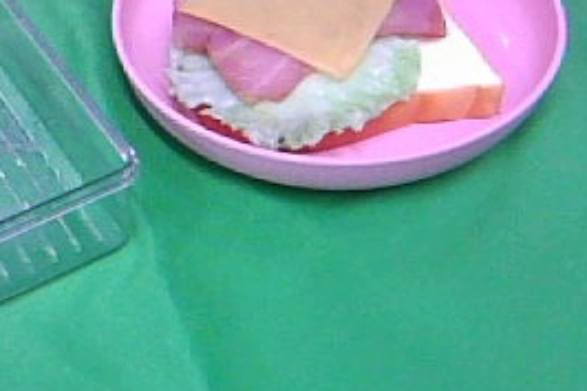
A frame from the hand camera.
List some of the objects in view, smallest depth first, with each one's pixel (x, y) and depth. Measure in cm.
- lettuce leaf: [387, 74], 48.9 cm
- bread slice: [457, 80], 49.0 cm

